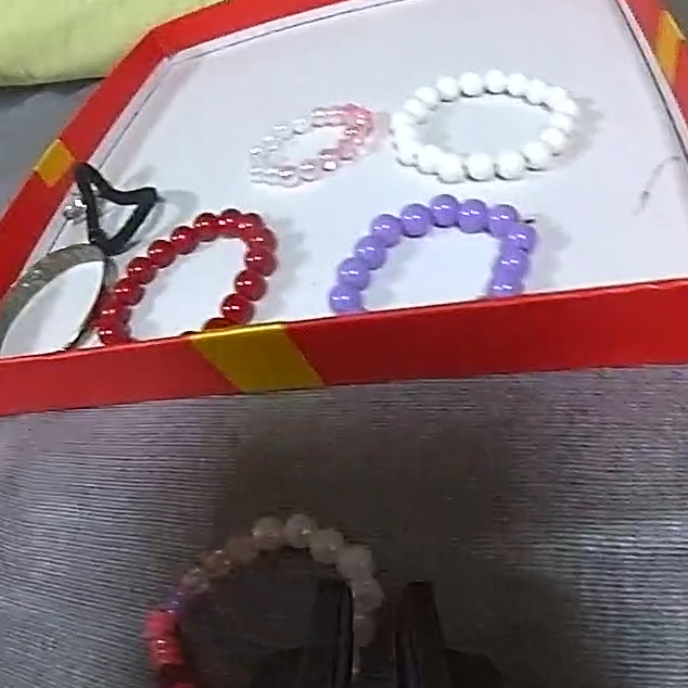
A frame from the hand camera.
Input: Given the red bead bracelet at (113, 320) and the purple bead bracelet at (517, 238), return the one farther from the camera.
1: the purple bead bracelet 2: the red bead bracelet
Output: 2: the red bead bracelet
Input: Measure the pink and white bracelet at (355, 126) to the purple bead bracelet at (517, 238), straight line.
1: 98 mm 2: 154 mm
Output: 1: 98 mm
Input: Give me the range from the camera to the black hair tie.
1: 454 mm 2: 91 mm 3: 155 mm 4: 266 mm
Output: 4: 266 mm
